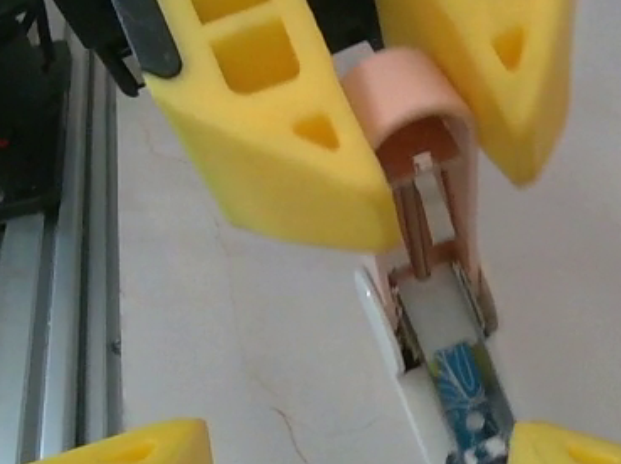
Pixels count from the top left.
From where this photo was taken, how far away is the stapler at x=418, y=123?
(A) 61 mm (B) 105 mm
(B) 105 mm
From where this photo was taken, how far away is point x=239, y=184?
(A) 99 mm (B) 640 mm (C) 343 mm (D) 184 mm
(A) 99 mm
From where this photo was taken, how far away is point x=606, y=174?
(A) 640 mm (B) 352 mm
(B) 352 mm
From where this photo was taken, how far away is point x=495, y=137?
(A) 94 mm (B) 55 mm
(A) 94 mm
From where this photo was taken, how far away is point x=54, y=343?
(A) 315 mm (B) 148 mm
(A) 315 mm
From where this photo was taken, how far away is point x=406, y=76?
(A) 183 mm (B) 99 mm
(B) 99 mm
